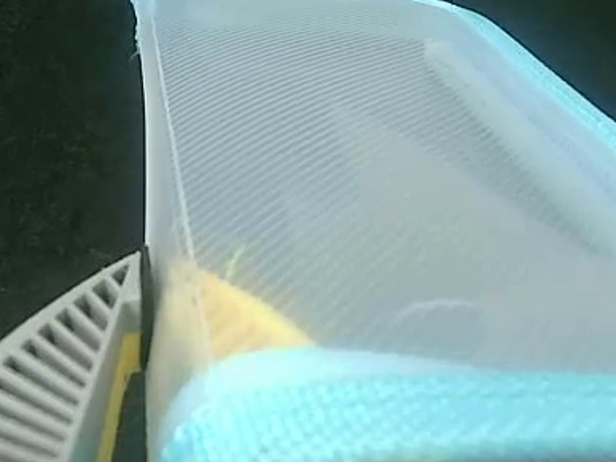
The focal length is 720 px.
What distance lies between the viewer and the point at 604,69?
30.0 cm

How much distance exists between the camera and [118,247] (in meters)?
0.24

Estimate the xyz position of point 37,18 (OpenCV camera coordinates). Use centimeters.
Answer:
(-10.4, -8.2, 26.6)

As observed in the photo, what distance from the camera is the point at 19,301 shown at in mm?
224

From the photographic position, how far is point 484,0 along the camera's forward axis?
305 millimetres

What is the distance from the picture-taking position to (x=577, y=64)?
29.9cm

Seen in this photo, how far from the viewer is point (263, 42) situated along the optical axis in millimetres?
271

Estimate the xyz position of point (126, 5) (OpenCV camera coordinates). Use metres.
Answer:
(-0.071, -0.089, 0.274)

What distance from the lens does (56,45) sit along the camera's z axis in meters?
0.26

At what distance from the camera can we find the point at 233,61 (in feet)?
0.86

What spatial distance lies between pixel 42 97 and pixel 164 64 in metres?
0.05

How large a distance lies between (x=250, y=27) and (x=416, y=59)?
0.07m

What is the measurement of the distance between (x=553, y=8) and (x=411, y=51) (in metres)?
0.07

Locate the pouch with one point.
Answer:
(373, 201)

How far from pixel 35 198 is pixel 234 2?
107mm
